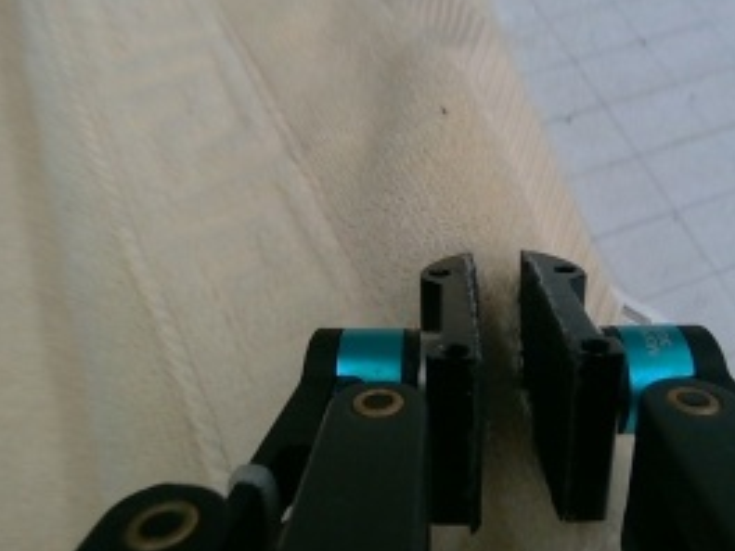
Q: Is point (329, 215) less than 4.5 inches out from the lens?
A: no
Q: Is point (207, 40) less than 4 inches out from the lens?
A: no
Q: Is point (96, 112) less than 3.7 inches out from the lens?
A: no
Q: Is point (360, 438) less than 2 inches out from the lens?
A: no
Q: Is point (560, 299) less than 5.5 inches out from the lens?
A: yes
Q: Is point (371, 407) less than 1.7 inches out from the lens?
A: no
